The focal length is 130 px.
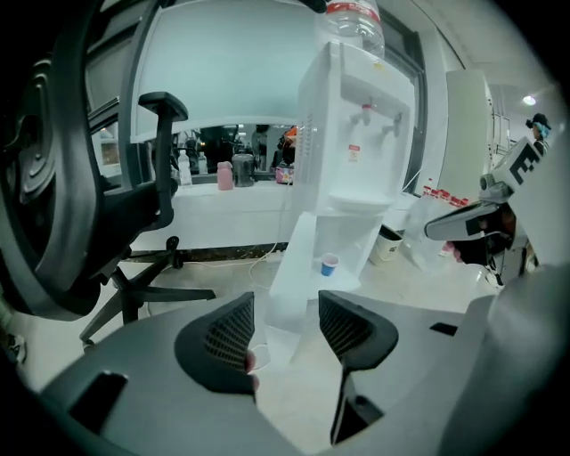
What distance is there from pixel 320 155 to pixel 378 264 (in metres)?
0.757

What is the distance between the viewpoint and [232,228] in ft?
2.059

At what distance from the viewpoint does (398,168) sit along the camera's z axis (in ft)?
1.035

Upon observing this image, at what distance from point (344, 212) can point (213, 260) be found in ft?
2.259

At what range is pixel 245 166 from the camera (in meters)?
0.647

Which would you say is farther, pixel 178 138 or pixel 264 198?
pixel 178 138

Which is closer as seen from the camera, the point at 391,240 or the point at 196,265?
the point at 196,265

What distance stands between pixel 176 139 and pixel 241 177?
617mm

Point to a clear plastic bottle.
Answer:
(354, 21)

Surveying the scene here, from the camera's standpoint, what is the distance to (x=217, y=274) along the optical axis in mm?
603

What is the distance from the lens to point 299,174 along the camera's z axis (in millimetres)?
452

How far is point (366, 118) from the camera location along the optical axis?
23.4 centimetres

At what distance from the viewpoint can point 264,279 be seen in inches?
23.93

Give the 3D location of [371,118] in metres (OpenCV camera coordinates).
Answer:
(0.221, -0.281, 0.256)

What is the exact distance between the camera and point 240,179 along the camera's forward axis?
674 mm

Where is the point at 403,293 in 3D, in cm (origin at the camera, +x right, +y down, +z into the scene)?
(61.1, 34.5, 52.3)

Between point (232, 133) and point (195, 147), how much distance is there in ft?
0.945

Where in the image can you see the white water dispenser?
(356, 117)

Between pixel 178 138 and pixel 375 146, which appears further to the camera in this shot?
pixel 178 138
